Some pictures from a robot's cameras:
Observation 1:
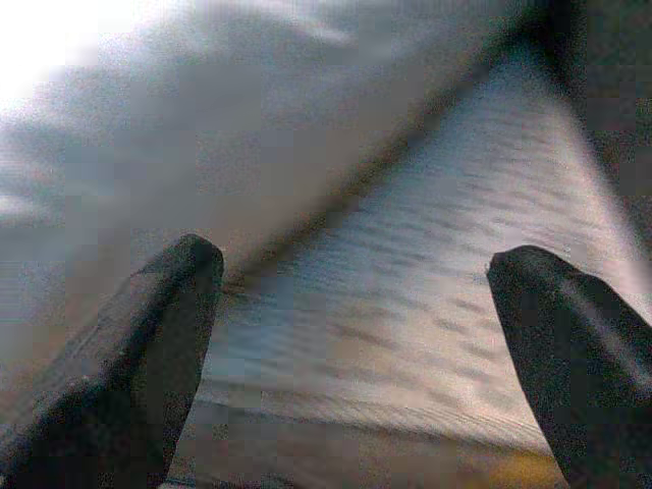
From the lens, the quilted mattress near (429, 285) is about 0.229 metres away.
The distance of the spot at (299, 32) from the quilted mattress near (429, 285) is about 0.143 metres.
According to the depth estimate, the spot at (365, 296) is 0.224 metres from the camera.
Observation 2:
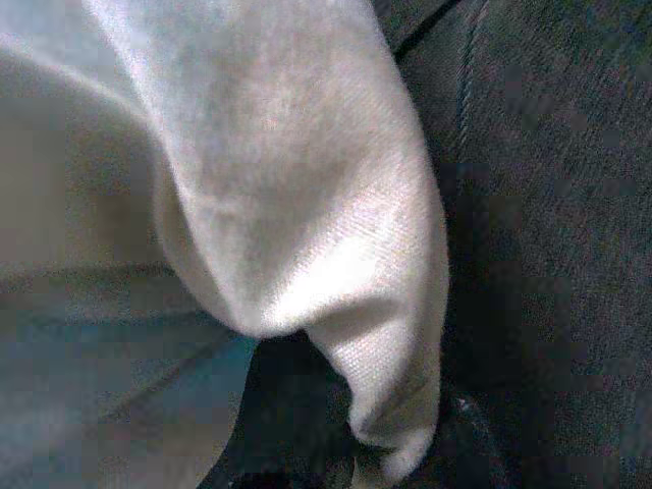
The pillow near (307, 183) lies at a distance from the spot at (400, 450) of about 0.042 metres.
